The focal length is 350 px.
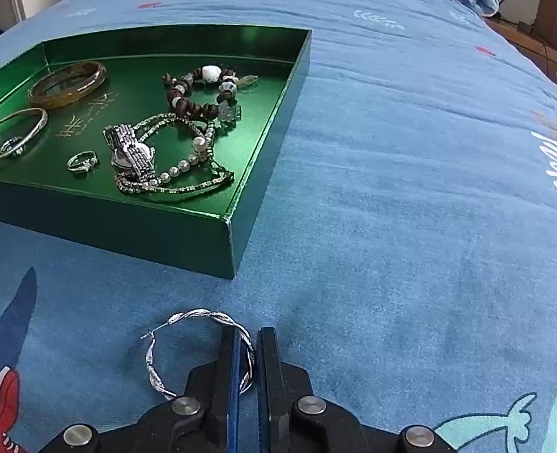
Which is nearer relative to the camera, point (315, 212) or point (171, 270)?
point (171, 270)

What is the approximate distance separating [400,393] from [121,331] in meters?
0.10

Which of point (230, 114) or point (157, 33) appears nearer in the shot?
point (230, 114)

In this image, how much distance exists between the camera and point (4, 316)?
115 millimetres

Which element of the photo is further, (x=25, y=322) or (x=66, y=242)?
(x=66, y=242)

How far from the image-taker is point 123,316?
122 millimetres

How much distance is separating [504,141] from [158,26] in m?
0.31

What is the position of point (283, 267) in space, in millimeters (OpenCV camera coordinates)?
(2, 17, 141)

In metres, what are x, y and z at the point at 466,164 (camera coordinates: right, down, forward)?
(0.122, -0.041, 0.200)

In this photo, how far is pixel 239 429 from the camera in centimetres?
9.8

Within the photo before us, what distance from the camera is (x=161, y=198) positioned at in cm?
16.2

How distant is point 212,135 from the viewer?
0.633ft

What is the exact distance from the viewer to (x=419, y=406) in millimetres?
104

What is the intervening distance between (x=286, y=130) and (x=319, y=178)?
4.8 centimetres

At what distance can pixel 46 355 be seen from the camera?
0.11 metres

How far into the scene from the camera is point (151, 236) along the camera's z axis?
12.7 centimetres

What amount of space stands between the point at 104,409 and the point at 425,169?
199mm

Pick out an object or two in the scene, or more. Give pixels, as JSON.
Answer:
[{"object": "twisted silver hoop", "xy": [182, 321]}]
